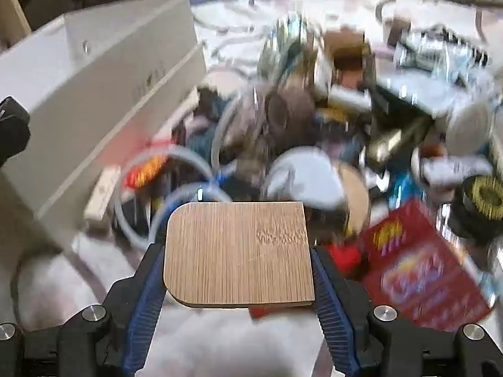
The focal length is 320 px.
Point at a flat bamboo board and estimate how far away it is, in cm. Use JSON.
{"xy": [239, 255], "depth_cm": 11.4}
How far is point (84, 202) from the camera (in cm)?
25.8
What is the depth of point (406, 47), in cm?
28.5
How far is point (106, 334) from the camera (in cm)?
7.2
